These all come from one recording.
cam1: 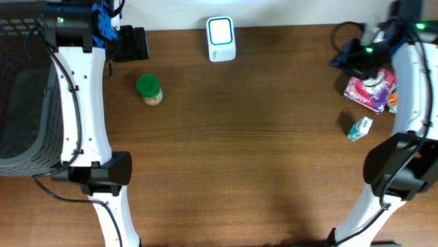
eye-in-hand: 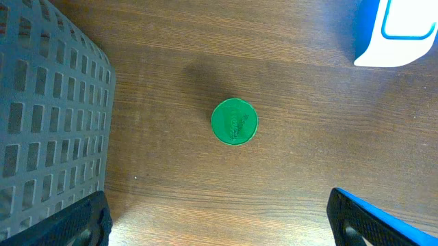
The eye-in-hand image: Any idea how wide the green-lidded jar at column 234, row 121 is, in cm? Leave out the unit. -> 6.6
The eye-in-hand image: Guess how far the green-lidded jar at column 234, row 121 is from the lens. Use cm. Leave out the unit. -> 31.1
